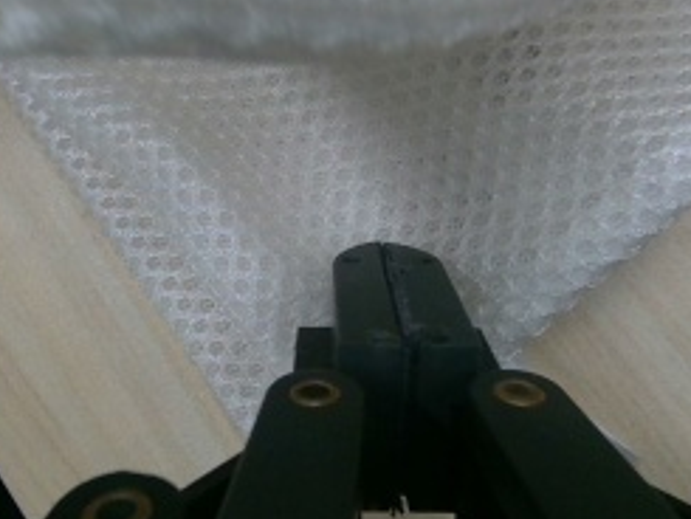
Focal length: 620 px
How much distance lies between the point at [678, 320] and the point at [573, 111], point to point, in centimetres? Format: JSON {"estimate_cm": 4.1}
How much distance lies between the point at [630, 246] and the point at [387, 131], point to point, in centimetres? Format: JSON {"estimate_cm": 4.2}
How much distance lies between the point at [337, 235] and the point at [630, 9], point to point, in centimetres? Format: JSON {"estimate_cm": 6.0}
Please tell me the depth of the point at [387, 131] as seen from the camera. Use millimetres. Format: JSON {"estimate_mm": 100}
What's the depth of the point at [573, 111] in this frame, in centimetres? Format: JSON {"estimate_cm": 9.7}
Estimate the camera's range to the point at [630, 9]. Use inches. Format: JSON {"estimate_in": 3.9}
